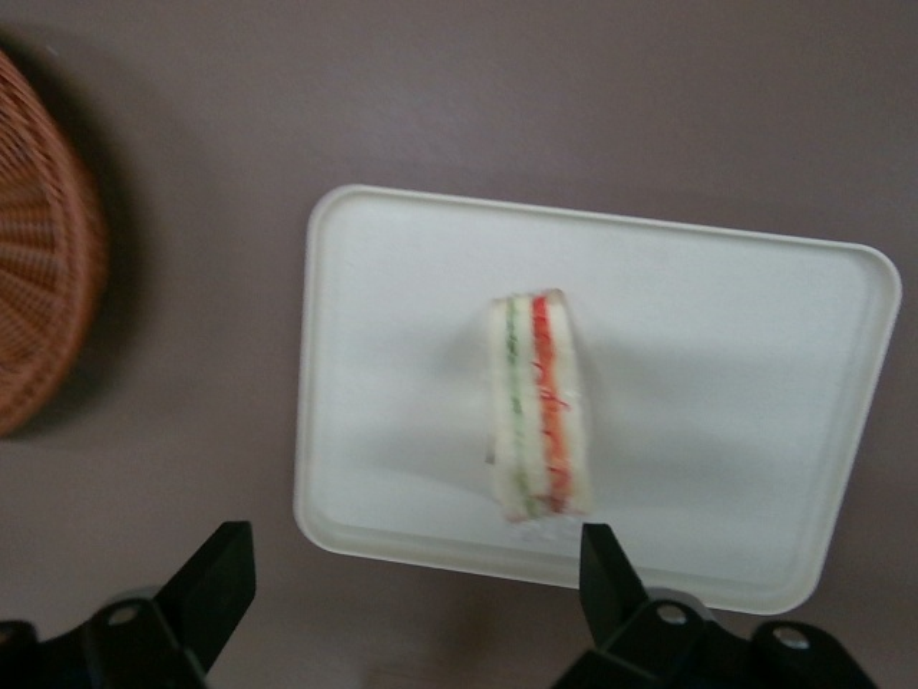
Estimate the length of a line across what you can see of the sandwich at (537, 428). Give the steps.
Actual span ~ 14.3 cm
Edges: (531, 294), (542, 518)
Apparent span = sqrt((542 - 531)**2 + (518 - 294)**2) = 224 px
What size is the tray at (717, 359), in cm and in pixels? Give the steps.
Actual span ~ 38.6 cm
Edges: (300, 369), (861, 435)
Apparent span = sqrt((861 - 300)**2 + (435 - 369)**2) = 565 px
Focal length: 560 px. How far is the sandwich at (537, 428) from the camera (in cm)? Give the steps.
Depth = focal length * actual span / apparent span = 560 * 14.3 / 224 = 35.8 cm
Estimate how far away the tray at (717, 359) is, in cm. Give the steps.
Depth = focal length * actual span / apparent span = 560 * 38.6 / 565 = 38.3 cm
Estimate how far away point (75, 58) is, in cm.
36.2
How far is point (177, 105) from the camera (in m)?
0.364
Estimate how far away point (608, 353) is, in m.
0.376
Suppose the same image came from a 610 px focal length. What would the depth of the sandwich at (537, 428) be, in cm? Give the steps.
Depth = focal length * actual span / apparent span = 610 * 14.3 / 224 = 38.9 cm
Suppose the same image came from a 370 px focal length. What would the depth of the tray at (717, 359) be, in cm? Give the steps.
Depth = focal length * actual span / apparent span = 370 * 38.6 / 565 = 25.3 cm
